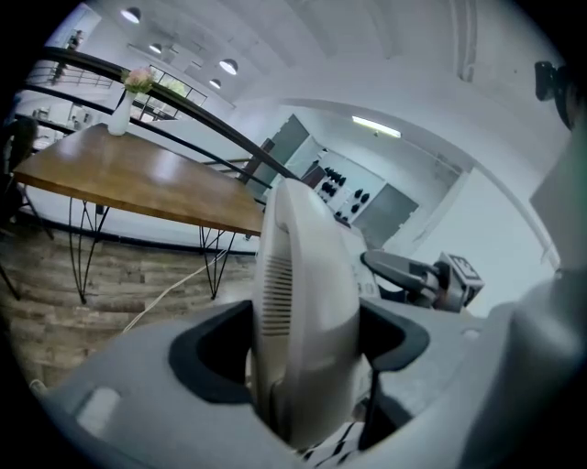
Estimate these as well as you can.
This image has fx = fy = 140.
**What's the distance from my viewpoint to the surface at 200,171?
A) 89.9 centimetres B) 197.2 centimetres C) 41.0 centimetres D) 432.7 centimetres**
A

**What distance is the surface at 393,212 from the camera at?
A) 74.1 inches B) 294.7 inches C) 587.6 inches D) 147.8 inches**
D

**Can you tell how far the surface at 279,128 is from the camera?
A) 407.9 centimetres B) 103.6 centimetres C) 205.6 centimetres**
A

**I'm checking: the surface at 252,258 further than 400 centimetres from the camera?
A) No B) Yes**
A

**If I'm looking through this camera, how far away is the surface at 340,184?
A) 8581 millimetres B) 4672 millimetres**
B

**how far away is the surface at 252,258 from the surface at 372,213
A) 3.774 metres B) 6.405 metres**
A

